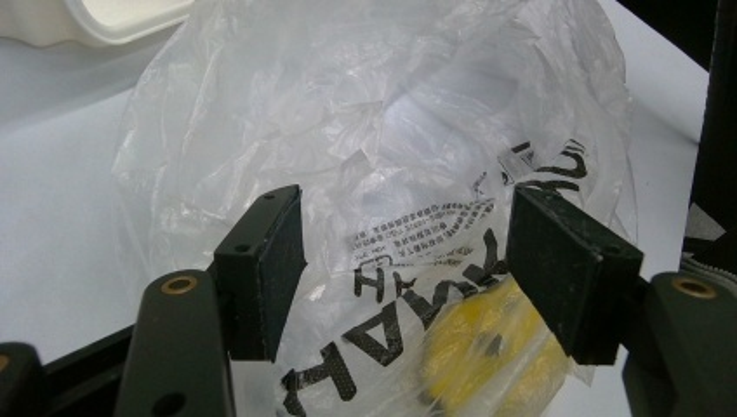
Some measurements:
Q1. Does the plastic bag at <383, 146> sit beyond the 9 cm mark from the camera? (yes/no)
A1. yes

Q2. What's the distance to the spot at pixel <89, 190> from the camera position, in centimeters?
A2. I'd say 15.5 cm.

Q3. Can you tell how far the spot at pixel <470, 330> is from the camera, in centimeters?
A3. It's roughly 14.9 cm from the lens.

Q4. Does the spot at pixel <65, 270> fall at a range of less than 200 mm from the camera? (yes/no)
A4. yes

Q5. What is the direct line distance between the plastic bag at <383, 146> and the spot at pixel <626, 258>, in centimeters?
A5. About 15.4 cm, straight-line.

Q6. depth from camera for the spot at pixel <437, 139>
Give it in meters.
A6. It's about 0.228 m away.

